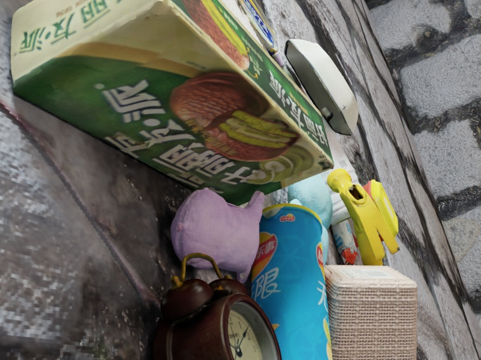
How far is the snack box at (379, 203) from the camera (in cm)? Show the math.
Edges: (367, 182), (398, 232)
Physical size ≈ 9.5 cm
Size in pixels = √((398 − 367)² + (232 − 182)²) = 59 px
Focal length ≈ 530 px
Depth = focal length × physical size ÷ size in pixels = 530 × 9.5 ÷ 59 = 85.3 cm
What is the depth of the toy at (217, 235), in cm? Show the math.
Edges: (177, 256), (263, 194)
Physical size ≈ 8.6 cm
Size in pixels = √((263 − 177)² + (256 − 194)²) = 106 px
Depth = focal length × physical size ÷ size in pixels = 530 × 8.6 ÷ 106 = 43.0 cm
